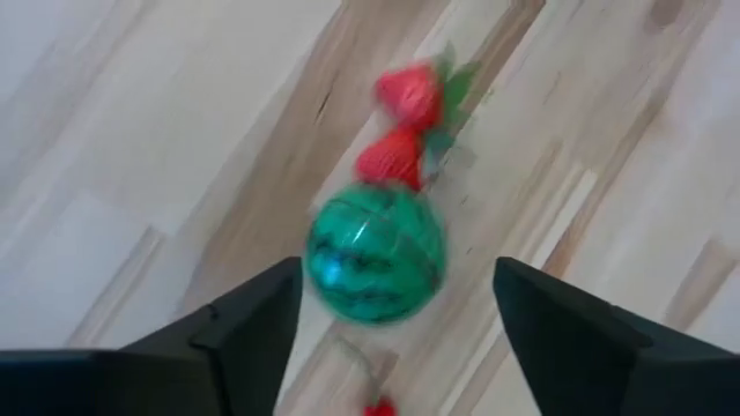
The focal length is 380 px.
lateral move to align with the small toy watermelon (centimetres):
left by 0.9
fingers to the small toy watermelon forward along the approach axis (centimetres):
2.8
